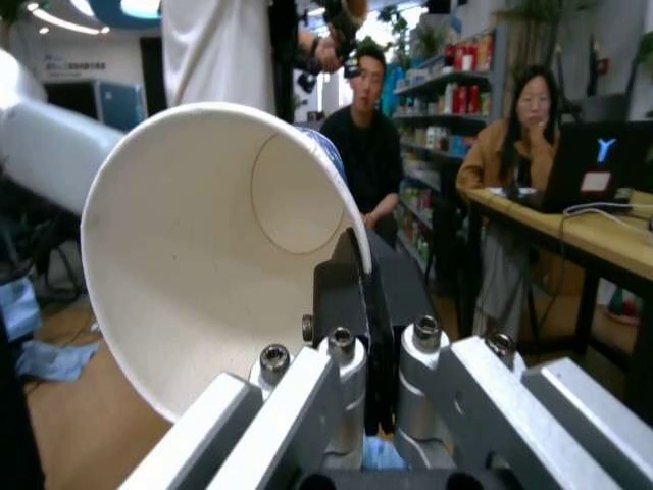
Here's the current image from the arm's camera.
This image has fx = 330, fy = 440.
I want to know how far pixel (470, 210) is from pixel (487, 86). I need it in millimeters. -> 1167 mm.
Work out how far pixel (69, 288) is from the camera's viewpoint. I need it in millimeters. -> 2728 mm.
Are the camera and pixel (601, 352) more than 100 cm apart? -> Yes.
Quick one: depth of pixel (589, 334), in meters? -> 1.826 m.
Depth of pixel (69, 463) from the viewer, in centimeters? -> 132.5 cm.
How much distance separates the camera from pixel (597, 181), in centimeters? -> 121.0 cm.
